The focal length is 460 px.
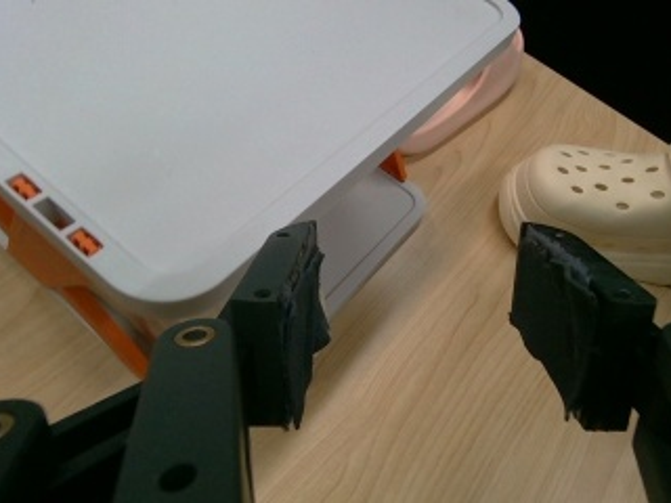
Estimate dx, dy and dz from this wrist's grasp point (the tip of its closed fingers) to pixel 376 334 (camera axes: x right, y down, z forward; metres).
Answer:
(0.010, 0.055, 0.204)

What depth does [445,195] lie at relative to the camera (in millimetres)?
392

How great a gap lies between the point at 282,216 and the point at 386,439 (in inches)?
7.45

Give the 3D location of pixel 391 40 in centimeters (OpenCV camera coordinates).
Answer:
(2.6, -9.6, 20.6)

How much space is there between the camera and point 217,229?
14.1 centimetres

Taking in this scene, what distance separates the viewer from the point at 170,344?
7.2cm

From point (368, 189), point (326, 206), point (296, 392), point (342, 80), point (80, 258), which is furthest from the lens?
point (368, 189)

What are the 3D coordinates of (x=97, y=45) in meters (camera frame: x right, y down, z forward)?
(-0.087, -0.076, 0.174)

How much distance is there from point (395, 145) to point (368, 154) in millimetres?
20

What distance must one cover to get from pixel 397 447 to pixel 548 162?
0.238m

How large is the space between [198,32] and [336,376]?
0.208 metres

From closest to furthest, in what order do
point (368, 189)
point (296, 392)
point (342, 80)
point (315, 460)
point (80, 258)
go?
point (296, 392) → point (80, 258) → point (342, 80) → point (315, 460) → point (368, 189)

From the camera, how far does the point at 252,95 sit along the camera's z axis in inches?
6.86

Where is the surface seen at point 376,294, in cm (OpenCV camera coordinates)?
(3.0, 3.1, 33.1)

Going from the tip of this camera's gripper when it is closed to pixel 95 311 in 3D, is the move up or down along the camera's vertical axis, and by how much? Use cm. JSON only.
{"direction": "down", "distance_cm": 2.7}

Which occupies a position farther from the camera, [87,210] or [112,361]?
[112,361]

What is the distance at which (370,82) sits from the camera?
18.9cm

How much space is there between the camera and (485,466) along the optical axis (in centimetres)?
27.6

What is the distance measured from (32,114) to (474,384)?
0.279 m

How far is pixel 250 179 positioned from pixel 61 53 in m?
0.085

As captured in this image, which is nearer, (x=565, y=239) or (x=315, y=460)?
(x=565, y=239)

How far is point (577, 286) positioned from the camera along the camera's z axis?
0.078 m

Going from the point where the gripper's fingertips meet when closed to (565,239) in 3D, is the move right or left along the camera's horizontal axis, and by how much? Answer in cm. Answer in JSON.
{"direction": "right", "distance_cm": 2.9}

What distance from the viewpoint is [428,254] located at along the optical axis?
0.357m

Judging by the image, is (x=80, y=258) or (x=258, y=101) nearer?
(x=80, y=258)

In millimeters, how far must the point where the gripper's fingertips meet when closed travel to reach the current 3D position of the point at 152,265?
73

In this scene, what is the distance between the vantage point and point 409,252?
1.166ft
